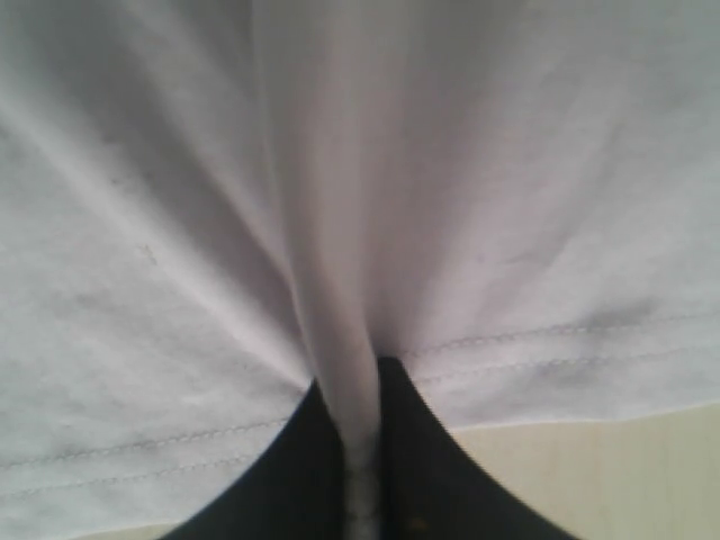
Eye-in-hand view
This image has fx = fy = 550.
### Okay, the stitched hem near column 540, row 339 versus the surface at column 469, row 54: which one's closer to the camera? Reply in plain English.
It looks like the surface at column 469, row 54 is nearer.

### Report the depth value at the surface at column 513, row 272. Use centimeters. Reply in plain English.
I'd say 12.0 cm.

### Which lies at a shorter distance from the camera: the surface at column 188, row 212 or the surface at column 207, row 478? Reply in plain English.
That would be the surface at column 188, row 212.

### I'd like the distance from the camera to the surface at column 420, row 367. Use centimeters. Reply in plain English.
Roughly 12.4 cm from the viewpoint.

